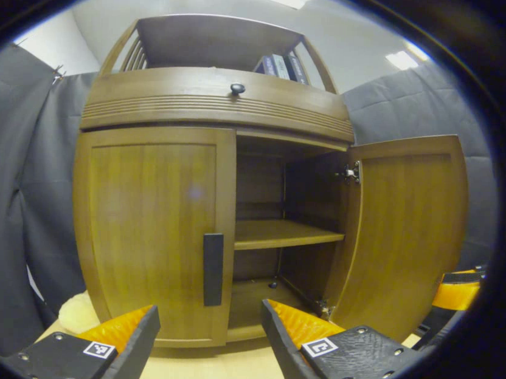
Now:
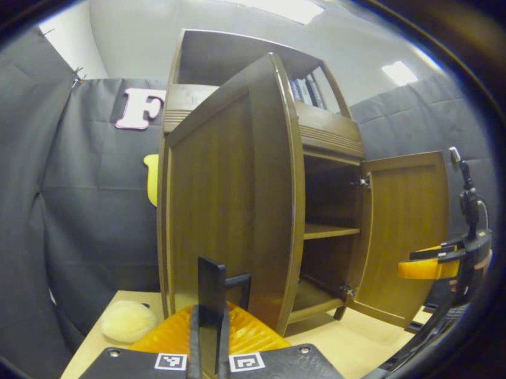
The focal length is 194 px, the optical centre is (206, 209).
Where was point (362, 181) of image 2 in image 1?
[350, 172]
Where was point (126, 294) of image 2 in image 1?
hidden
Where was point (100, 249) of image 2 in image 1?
[74, 242]
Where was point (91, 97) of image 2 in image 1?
[68, 93]
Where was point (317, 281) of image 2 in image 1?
[295, 288]
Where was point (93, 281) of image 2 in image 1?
[69, 272]
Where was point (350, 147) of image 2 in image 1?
[332, 127]
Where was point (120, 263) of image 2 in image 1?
hidden
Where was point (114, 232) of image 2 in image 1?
hidden
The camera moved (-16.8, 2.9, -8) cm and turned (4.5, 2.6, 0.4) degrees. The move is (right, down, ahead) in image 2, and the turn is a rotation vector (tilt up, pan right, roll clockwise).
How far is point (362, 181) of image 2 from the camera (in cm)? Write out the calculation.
Match in image 1: (350, 172)
Lens distortion: too large to triangulate
Estimated depth ≈ 44.2 cm
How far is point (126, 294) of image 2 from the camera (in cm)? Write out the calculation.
Match in image 1: hidden, so can't triangulate
Estimated depth ≈ 79.7 cm
